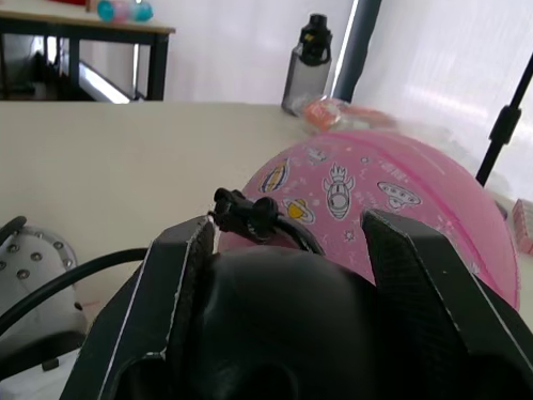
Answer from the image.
The bottle @ 309,62 sits 869 millimetres from the camera.
The breadth of the bottle @ 309,62 is about 82 millimetres.
The estimate for the length of the bottle @ 309,62 is 181 millimetres.
